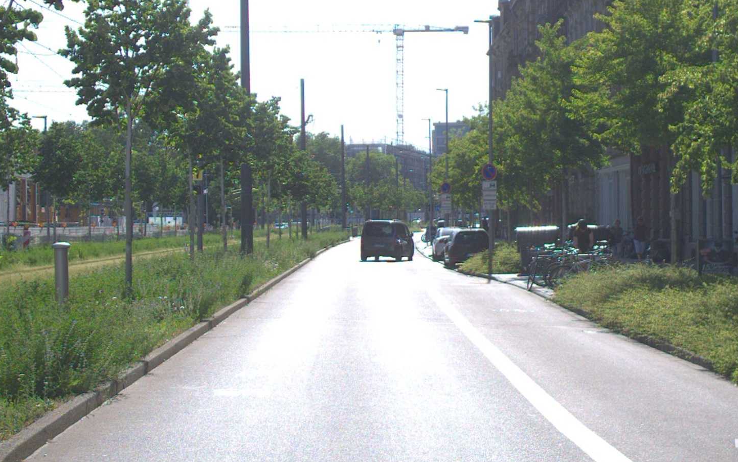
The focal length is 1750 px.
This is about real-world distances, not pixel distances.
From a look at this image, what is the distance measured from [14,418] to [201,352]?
28.6 ft

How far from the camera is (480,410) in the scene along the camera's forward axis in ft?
49.0

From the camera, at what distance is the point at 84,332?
1542 centimetres

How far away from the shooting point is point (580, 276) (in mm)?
39342

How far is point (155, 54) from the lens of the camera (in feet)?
84.0

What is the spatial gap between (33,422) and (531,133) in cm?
4575

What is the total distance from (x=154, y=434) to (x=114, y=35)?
13.9 m

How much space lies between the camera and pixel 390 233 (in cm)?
7719

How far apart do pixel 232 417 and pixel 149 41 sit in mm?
12348

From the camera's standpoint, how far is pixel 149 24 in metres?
26.6

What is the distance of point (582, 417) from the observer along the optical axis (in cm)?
1462

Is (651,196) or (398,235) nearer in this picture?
(651,196)

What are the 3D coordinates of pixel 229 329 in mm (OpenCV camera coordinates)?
(-2009, 1409, 25221)

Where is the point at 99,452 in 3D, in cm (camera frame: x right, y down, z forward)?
(-181, 148, 1177)

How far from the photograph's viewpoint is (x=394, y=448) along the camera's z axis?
479 inches

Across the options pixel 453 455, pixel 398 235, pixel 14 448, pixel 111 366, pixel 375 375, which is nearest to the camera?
pixel 14 448

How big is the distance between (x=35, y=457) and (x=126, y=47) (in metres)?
15.5

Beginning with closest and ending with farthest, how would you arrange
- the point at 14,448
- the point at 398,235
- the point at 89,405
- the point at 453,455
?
the point at 14,448 → the point at 453,455 → the point at 89,405 → the point at 398,235

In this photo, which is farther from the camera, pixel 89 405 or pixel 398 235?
pixel 398 235

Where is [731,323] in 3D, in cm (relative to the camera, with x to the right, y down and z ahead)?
(459, 117, 2216)

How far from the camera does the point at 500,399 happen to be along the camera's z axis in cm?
1597

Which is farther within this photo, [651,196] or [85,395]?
[651,196]

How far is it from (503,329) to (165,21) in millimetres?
7021
